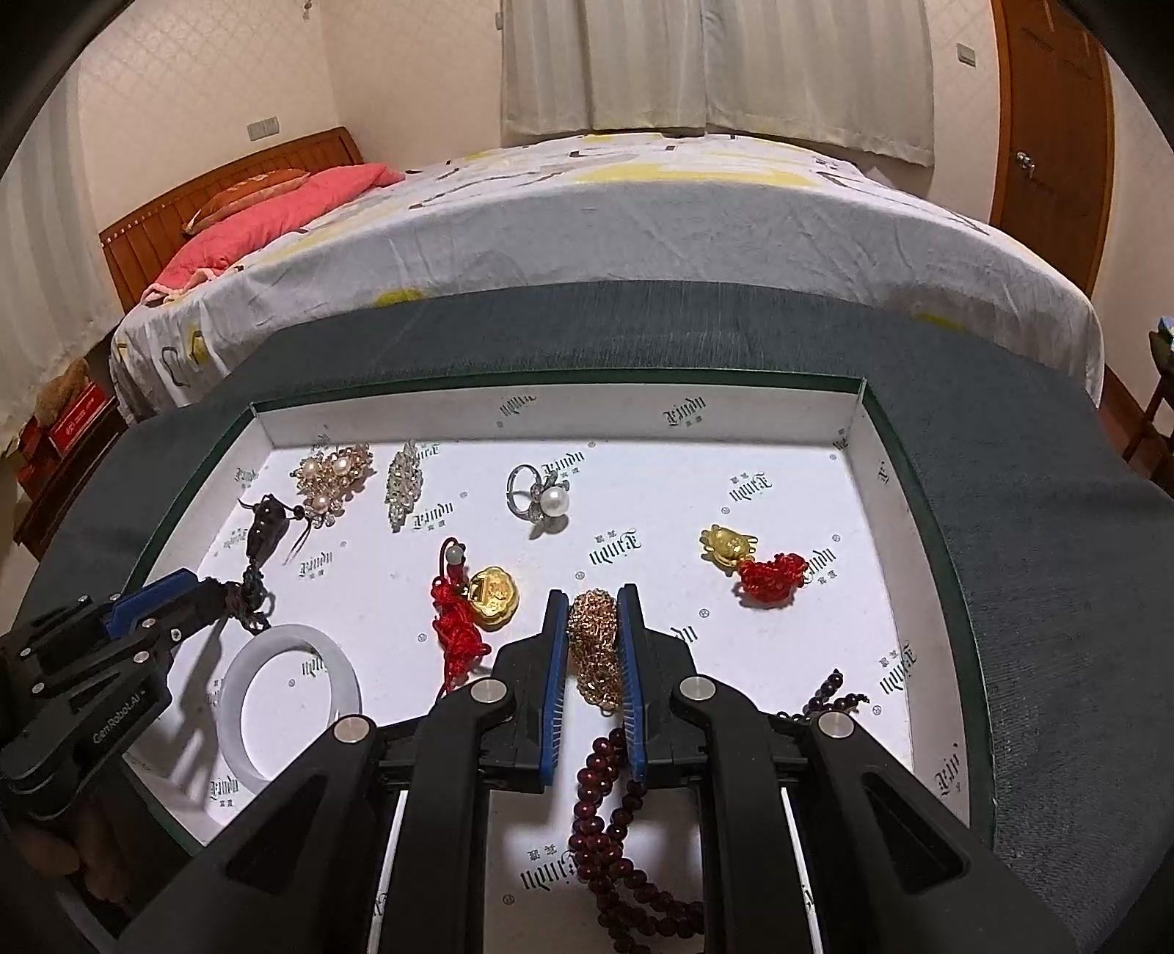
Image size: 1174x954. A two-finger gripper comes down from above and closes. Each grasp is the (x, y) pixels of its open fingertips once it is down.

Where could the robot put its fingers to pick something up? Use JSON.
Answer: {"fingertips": [[486, 521], [619, 496]]}

